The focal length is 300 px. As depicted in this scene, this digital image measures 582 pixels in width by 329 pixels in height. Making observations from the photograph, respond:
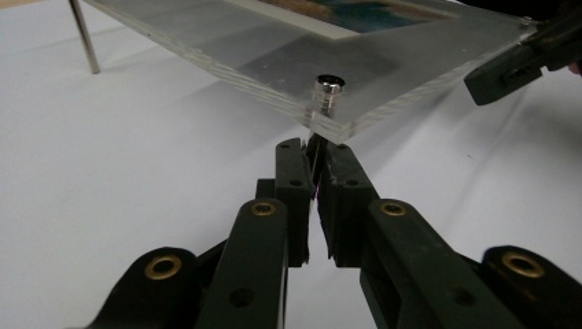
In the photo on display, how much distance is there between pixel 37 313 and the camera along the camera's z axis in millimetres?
126

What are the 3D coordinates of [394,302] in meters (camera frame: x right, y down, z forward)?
(0.023, 0.031, 0.067)

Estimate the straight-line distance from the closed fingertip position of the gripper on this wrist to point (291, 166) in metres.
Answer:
0.023

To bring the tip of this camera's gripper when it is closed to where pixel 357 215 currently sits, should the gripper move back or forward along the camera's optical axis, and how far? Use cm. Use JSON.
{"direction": "back", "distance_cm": 3.2}

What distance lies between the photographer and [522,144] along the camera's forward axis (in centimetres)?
23.7

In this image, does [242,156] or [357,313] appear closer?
[357,313]

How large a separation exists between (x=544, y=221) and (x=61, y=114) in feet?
1.070

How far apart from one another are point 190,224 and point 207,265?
0.326 ft

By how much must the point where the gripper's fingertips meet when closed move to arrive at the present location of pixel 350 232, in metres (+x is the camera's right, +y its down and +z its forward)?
(0.006, 0.016, -0.031)

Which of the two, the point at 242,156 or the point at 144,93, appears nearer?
the point at 242,156

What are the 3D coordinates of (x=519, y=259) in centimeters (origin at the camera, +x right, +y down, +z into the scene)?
(4.5, 1.9, 5.9)

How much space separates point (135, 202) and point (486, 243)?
204 mm

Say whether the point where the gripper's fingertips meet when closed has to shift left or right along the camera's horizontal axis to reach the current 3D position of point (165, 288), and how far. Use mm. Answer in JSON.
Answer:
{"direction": "left", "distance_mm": 32}

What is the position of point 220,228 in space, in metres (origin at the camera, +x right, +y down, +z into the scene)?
(-0.038, 0.034, 0.161)

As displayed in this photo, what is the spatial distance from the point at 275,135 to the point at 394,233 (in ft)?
0.506

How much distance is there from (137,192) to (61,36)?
19.0cm

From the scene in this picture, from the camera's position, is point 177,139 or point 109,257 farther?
point 177,139

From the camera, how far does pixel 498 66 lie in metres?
0.196

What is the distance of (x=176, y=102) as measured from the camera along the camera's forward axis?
8.67 inches

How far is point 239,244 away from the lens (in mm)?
61

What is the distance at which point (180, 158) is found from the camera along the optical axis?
0.188m

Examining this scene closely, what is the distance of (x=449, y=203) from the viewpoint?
19.0 centimetres

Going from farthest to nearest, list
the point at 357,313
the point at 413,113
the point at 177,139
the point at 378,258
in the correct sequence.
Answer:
the point at 413,113 > the point at 177,139 > the point at 357,313 > the point at 378,258

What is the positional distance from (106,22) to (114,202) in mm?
207

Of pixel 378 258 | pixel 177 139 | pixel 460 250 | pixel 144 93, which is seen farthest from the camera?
pixel 144 93

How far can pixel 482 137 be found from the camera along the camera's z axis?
0.237 metres

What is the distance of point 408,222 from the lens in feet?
0.222
